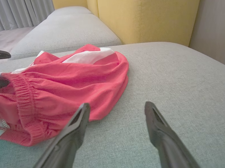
(1) Tell me the distance from the camera to the yellow backrest at 145,12. A rough figure will do.
Solution: The camera is separated from the yellow backrest at 145,12 by 60 cm.
(2) Work out how far the garment at 67,78 is from the camera's viewpoint. A rough figure will do.
Solution: The camera's distance to the garment at 67,78 comes out to 21 cm.
(3) What's the z-distance of the point at 141,24 from the camera? A rough figure will do.
Solution: Looking through the camera, the point at 141,24 is about 63 cm away.
(4) distance from the garment at 67,78 to the point at 87,71? A rough figure will do.
Solution: The garment at 67,78 and the point at 87,71 are 3 cm apart.
(5) Can you tell how far the point at 79,13 is from the camera? A rough figure will do.
Solution: The camera's distance to the point at 79,13 comes out to 168 cm.
(6) What's the depth of the point at 87,71 in this frame? A rough figure will do.
Solution: Relative to the camera, the point at 87,71 sits at a depth of 23 cm.
